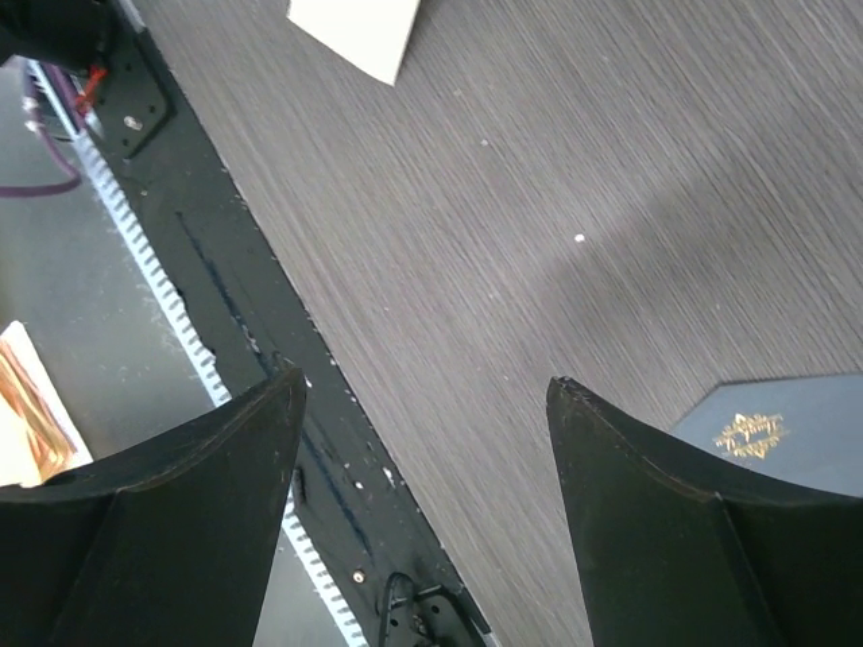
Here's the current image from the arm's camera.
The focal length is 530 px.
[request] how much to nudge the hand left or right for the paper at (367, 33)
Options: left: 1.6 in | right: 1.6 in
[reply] left: 1.6 in
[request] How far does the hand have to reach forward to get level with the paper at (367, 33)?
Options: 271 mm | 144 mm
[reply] 271 mm
